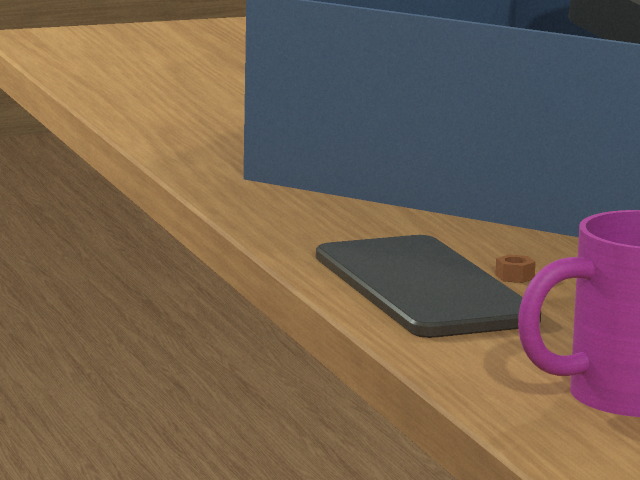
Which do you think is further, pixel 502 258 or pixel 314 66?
pixel 314 66

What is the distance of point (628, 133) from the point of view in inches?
56.98

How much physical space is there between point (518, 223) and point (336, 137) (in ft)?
0.429

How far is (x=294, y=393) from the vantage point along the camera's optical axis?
3.458 metres

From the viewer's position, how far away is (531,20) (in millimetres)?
1900

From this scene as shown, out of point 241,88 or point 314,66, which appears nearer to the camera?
point 314,66

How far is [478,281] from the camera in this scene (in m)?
1.363

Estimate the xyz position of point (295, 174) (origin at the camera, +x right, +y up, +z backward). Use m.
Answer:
(-0.015, 0.041, -1.566)

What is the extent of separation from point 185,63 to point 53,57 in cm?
10.2

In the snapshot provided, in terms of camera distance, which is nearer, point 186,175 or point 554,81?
point 554,81

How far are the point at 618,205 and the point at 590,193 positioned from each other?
0.061 feet

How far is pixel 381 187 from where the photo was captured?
153.8cm

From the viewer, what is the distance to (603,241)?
117.5 cm

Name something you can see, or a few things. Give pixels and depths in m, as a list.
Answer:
- mug (596, 315): 1.187 m
- phone (423, 285): 1.353 m

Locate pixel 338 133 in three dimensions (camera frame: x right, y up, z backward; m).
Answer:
(0.011, 0.066, -1.544)

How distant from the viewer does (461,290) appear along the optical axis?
4.417 feet

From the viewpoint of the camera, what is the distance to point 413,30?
1501mm

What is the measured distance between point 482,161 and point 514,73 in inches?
2.34
